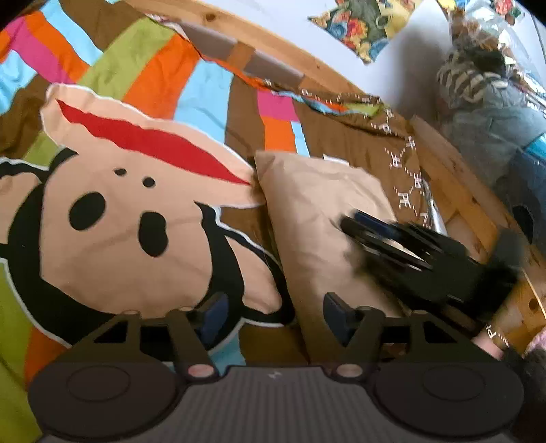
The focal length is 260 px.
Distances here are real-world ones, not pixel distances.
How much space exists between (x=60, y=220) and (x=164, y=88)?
312 mm

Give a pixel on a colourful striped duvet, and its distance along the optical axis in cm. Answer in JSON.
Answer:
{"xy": [154, 78], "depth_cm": 32.6}

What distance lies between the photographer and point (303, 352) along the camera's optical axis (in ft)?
0.679

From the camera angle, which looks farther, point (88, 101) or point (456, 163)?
point (456, 163)

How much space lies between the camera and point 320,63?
51.4 centimetres

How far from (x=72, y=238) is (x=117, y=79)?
0.281m

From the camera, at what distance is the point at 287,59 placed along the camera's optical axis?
49.8cm

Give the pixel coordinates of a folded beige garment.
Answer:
[317, 208]

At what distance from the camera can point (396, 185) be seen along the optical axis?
19.88 inches

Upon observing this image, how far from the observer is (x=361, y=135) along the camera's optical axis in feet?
1.763

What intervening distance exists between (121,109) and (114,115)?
1.8cm

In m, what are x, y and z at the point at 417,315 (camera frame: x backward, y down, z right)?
(-0.087, 0.032, 0.057)

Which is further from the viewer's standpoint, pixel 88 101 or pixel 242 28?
pixel 242 28

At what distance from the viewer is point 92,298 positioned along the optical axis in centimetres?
13.8

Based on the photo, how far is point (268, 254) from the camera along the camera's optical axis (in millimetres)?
285

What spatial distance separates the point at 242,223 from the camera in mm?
292

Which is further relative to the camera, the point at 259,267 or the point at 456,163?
the point at 456,163

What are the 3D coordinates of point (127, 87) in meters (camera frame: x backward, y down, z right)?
(-0.283, -0.227, -0.224)

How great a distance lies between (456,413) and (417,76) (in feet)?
3.053
